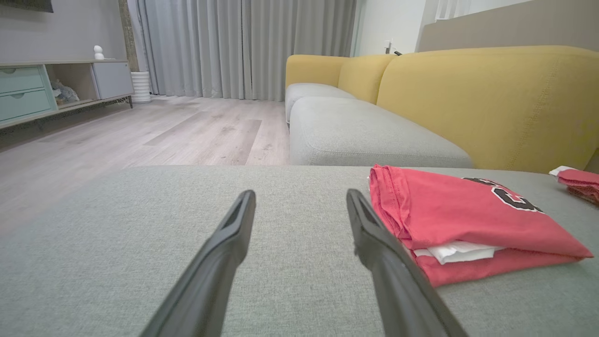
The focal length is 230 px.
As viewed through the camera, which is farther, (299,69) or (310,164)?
(299,69)

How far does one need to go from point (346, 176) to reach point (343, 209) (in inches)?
4.56

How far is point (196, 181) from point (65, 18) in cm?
287.9

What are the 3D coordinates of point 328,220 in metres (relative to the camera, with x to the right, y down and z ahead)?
(0.035, 0.051, 0.276)

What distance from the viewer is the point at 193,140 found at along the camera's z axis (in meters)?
1.668

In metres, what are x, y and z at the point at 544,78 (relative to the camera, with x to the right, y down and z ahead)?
(0.653, -0.264, 0.566)

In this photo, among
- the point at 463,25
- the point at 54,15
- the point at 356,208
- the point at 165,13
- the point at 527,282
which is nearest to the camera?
the point at 356,208

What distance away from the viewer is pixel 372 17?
2512 millimetres

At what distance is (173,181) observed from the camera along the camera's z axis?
36.2cm

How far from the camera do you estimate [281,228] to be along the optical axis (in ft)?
0.854

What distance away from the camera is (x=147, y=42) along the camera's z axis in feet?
10.310

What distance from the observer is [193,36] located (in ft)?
10.388

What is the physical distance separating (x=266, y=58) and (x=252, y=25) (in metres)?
0.449

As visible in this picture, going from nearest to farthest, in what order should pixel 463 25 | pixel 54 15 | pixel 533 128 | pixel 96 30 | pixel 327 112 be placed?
pixel 533 128 < pixel 327 112 < pixel 463 25 < pixel 54 15 < pixel 96 30

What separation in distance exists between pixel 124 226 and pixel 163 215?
0.041 meters

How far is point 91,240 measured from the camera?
23.5 centimetres

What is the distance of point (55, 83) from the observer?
1784 mm

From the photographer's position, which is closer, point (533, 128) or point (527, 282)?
point (527, 282)

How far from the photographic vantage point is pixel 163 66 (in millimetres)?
3301

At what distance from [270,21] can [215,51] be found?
0.892m

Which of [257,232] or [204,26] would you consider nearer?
[257,232]

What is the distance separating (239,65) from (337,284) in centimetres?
375.0

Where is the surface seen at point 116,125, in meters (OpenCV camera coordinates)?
(-1.546, -0.446, 1.884)
